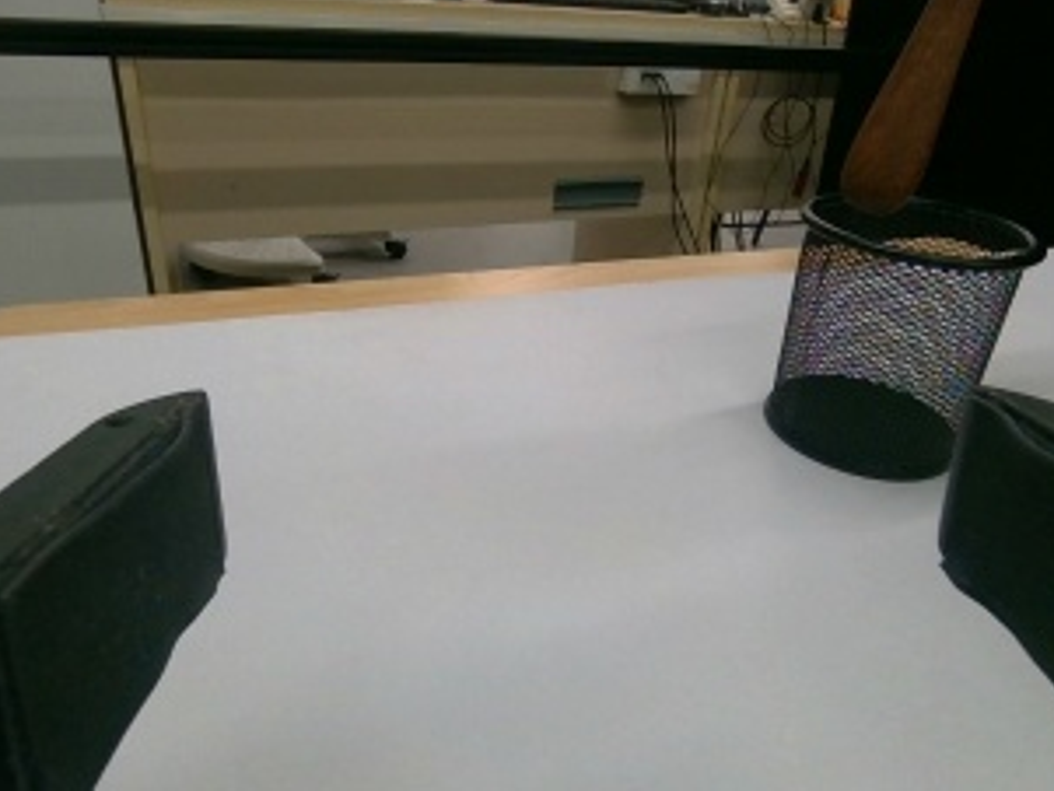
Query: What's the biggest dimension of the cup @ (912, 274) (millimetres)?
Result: about 125mm
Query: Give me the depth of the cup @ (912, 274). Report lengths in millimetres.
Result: about 277mm
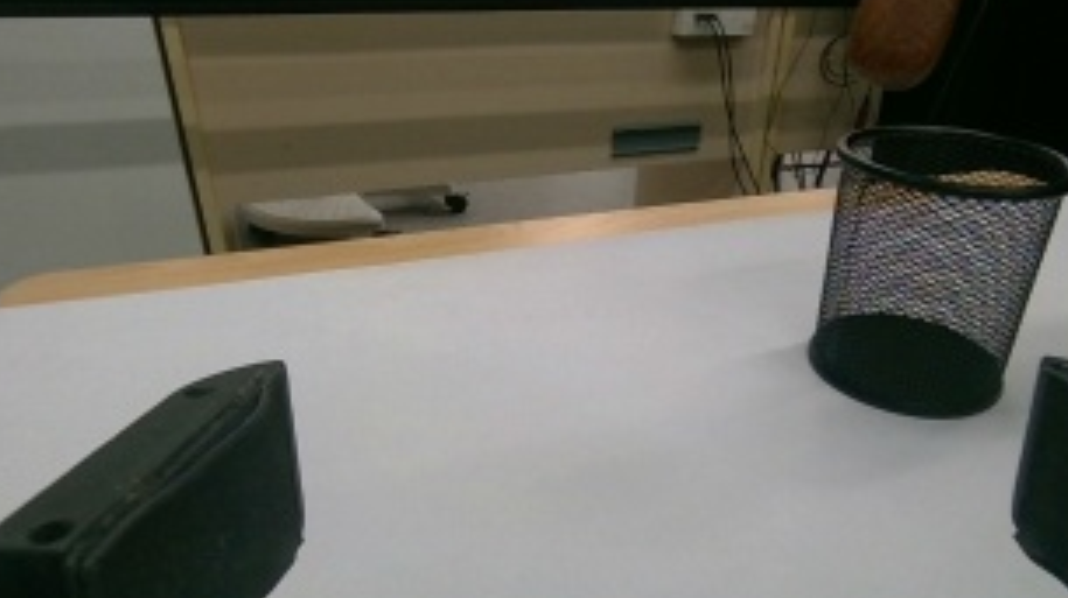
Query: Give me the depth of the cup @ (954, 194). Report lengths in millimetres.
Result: about 265mm
